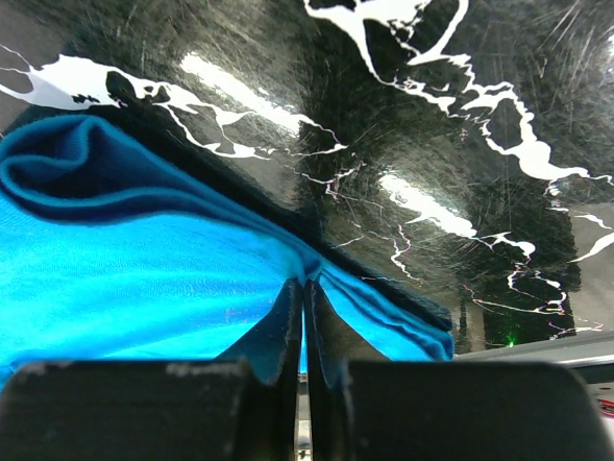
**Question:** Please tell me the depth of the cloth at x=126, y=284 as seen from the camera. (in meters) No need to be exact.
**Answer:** 0.18 meters

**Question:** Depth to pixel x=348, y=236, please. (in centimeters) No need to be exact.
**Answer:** 14 centimeters

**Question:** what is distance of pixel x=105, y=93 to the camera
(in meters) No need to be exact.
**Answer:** 0.10 meters

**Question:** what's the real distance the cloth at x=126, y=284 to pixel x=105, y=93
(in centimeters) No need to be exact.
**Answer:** 10 centimeters

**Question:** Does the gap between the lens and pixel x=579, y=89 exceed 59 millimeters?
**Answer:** Yes

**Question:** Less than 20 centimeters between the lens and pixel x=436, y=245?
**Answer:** Yes

